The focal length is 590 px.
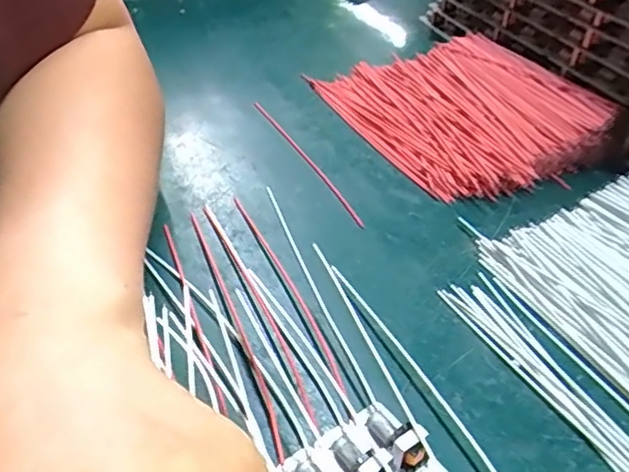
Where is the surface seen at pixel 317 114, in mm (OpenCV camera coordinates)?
(2, -79, 381)

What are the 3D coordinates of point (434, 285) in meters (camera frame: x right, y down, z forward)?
(0.053, 0.022, 0.259)

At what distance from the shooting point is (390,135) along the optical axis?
0.356m

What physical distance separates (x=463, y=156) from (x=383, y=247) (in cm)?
8.6

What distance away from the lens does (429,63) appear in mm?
404

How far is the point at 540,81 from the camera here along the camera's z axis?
1.195 feet

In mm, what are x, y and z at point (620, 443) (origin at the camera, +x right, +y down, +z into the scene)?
(104, 70, 199)

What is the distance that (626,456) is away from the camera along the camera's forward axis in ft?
0.641

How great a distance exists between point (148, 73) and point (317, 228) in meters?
0.113

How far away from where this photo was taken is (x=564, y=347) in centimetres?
23.2

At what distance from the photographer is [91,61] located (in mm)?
255

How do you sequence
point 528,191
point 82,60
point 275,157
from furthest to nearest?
point 275,157 > point 528,191 > point 82,60

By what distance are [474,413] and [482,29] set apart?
0.328 metres

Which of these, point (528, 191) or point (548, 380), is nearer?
point (548, 380)

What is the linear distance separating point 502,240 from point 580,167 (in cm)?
8.6

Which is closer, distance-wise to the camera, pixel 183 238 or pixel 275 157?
pixel 183 238

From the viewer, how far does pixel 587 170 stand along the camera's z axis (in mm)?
327

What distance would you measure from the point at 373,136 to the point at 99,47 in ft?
0.542

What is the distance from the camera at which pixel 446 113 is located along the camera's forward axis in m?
0.355

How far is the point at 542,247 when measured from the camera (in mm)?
268

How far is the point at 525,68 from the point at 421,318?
21.5cm

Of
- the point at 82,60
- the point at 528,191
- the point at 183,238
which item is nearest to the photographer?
the point at 82,60

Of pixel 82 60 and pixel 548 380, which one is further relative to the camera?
pixel 82 60
